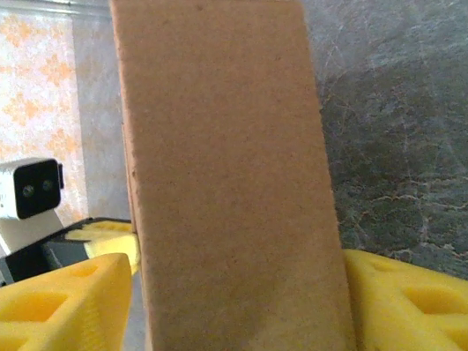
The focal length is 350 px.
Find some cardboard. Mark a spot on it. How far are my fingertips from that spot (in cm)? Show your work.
Where the fingertips would meet: at (231, 266), depth ≈ 9.3 cm
Cardboard: at (231, 194), depth ≈ 6.9 cm
Forward = object depth − fingertip depth = 6.9 − 9.3 = -2.4 cm
Right of the fingertips ≈ 0.0 cm
Down from the fingertips ≈ -2.4 cm
Total distance = √(forward² + right² + down²) = √((-2.4)² + 0.0² + (-2.4)²) = 3.4 cm
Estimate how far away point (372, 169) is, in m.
0.125
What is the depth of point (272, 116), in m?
0.072
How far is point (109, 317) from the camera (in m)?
0.079
